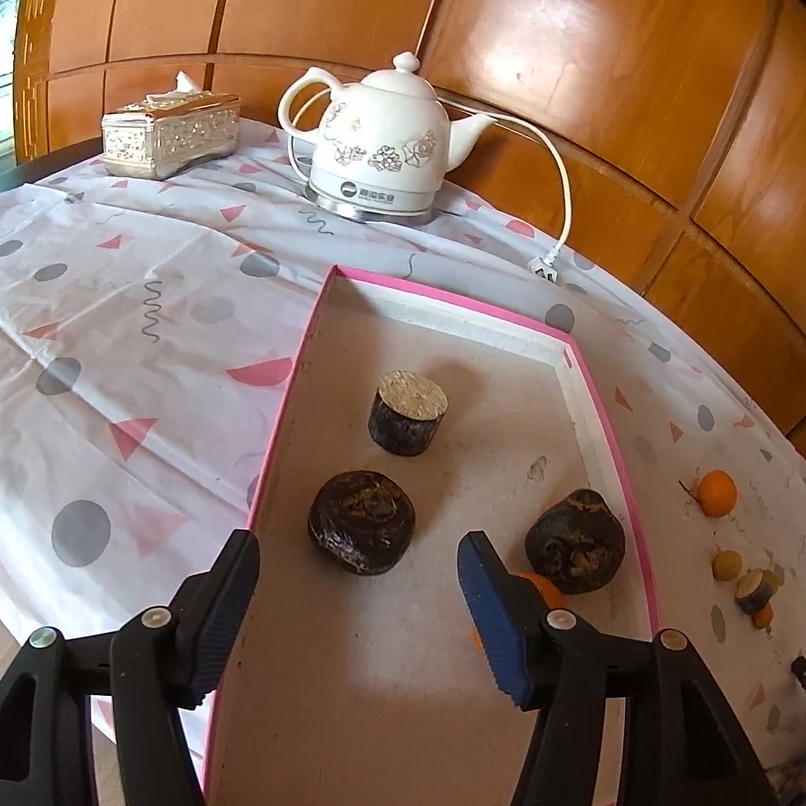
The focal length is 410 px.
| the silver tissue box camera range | 35.5 cm |
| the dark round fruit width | 4.0 cm |
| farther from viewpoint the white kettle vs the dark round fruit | the white kettle |
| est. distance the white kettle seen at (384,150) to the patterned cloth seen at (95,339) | 30.4 cm |
